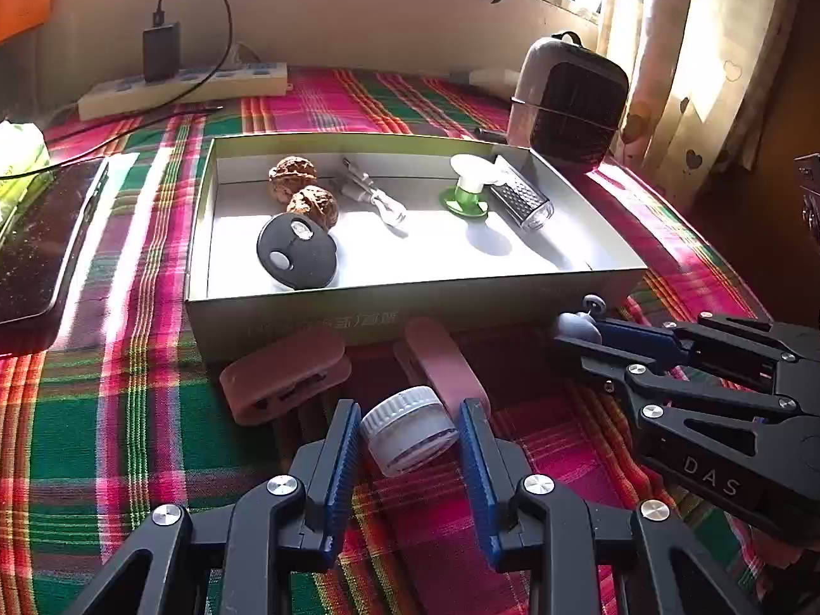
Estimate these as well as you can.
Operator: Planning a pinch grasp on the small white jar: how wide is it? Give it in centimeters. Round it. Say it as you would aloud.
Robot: three centimetres
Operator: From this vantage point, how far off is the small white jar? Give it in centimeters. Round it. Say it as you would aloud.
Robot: eleven centimetres
